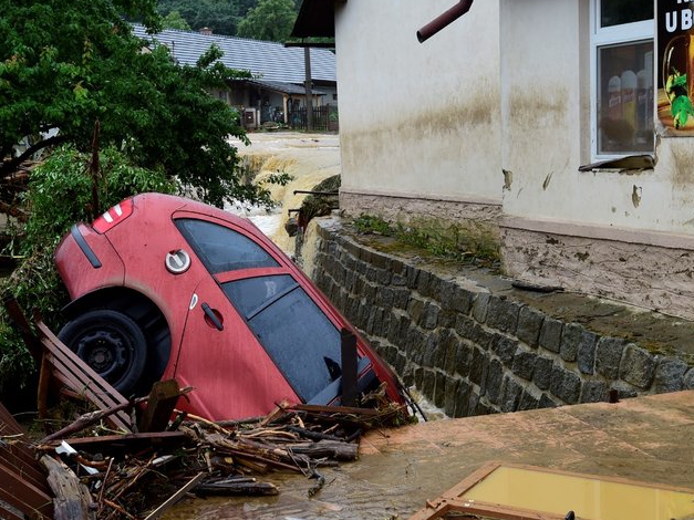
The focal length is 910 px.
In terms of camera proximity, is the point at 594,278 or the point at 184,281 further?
the point at 594,278

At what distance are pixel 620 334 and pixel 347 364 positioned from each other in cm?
280

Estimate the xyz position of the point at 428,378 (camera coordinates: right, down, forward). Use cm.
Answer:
(95, 137, 1055)

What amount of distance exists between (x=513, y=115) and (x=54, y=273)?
4757mm

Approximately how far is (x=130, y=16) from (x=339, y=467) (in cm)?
1269

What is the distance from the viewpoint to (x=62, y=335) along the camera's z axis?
680 centimetres

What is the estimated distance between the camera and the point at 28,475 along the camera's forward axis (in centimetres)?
378

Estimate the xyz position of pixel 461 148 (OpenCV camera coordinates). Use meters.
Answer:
(1.58, -1.55, 12.63)

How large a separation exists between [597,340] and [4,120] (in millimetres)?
9240

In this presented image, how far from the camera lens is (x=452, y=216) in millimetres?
12649

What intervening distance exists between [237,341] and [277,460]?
2363 millimetres

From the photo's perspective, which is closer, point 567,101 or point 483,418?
point 483,418

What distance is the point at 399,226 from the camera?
14456 mm

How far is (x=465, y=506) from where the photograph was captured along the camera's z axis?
3.63 meters

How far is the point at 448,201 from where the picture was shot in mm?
12732

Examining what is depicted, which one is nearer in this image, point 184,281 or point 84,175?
point 184,281

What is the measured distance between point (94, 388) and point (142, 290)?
1.45 metres

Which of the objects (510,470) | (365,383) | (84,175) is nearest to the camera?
(510,470)

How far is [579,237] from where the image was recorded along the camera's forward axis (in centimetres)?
853

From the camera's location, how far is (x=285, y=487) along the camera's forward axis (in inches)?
169

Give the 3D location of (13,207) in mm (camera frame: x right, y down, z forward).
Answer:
(-5632, -892, 15666)

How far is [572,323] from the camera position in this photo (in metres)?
7.70

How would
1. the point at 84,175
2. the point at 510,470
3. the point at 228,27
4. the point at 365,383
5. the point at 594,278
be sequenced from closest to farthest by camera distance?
the point at 510,470
the point at 365,383
the point at 594,278
the point at 84,175
the point at 228,27
